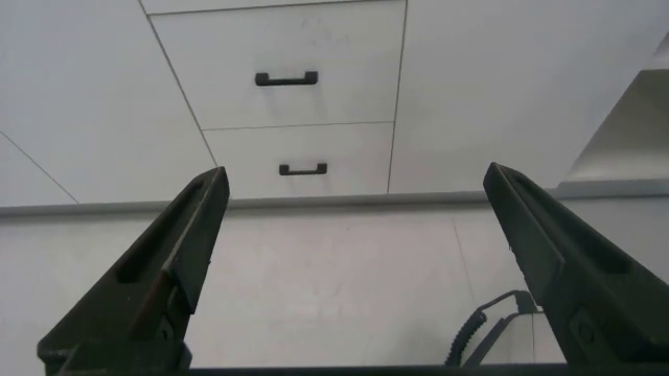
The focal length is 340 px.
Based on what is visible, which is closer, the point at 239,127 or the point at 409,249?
the point at 239,127

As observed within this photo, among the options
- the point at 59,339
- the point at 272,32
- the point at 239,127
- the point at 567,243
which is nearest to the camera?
the point at 59,339

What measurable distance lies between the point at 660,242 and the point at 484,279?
457mm

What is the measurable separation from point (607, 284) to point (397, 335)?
0.71 meters

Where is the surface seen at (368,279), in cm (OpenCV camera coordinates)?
(8.4, 20.0, 80.5)

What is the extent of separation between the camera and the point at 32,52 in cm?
54.9

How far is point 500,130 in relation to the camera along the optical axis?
66.9cm

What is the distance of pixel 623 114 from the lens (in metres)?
0.92

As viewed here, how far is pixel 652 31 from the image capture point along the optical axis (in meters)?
0.52

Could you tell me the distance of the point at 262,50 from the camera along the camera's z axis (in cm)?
54.6

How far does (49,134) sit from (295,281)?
60.0 cm

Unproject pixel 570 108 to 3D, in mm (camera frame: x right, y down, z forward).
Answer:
(443, -163, 627)

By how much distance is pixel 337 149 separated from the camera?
713 millimetres

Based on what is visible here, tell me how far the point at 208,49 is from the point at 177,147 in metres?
0.25

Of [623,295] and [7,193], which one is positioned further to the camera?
[7,193]

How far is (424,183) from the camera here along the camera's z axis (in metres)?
0.80

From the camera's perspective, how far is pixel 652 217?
2.848ft

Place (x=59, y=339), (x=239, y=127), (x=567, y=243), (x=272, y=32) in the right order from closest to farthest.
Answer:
(x=59, y=339) → (x=567, y=243) → (x=272, y=32) → (x=239, y=127)

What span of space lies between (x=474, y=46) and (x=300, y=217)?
1.894 feet

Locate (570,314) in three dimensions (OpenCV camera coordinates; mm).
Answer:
(59, 30, 84)

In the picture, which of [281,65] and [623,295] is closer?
[623,295]

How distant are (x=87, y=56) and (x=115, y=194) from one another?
38.1 cm

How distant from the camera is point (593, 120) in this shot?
2.128 ft
